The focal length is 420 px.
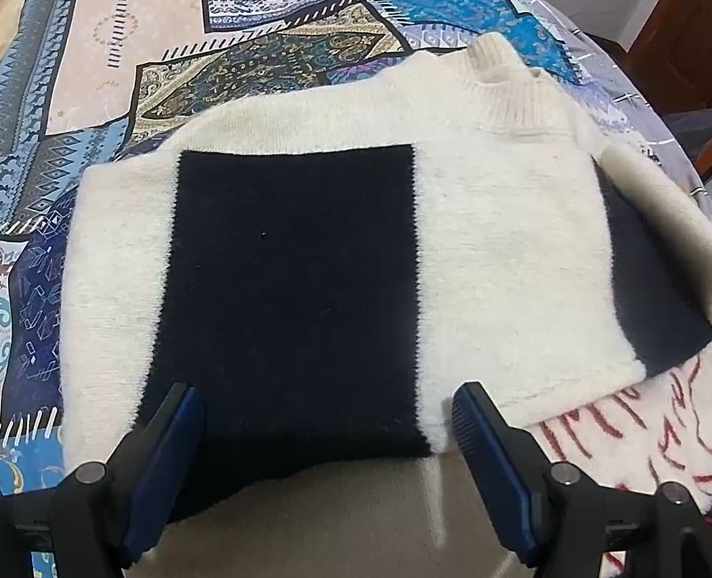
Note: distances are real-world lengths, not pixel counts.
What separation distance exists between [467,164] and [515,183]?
24 mm

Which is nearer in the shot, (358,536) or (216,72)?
(358,536)

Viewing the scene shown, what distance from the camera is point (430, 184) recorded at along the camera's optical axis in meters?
0.176

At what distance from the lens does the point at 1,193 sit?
0.226m

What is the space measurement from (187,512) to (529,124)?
0.230 m

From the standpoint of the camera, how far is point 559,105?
20.1 cm

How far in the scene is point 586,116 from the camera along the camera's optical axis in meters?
0.254

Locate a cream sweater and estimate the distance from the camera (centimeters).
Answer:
[497, 225], 17.0 centimeters

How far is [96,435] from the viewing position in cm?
11.8

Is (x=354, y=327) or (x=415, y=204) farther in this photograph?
(x=415, y=204)

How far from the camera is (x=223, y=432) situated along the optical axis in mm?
122

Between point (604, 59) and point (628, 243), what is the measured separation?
0.548 meters

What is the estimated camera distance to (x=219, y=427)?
0.123 m

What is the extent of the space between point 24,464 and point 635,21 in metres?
2.644

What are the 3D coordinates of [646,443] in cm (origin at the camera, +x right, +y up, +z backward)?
(11.3, -5.9, -12.3)

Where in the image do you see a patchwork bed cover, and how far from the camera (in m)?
(110,49), 0.338 m

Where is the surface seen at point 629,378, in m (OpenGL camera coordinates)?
(0.112, -0.036, -0.141)

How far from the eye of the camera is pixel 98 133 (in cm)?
29.6

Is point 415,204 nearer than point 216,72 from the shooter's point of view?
Yes
